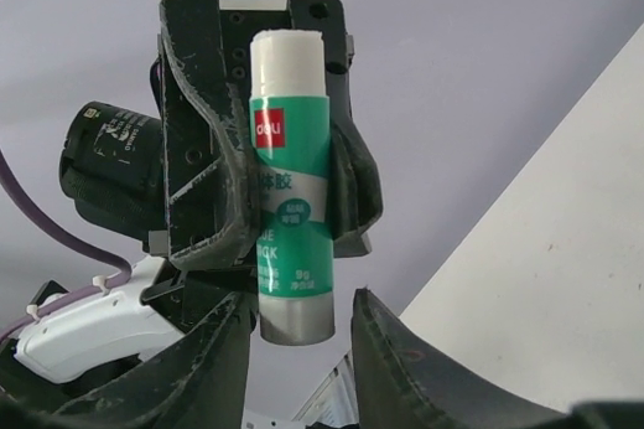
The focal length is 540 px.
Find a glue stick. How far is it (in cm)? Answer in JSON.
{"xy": [287, 94], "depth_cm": 12.5}
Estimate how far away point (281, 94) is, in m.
0.125
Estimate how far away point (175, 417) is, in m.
0.067
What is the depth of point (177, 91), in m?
0.189
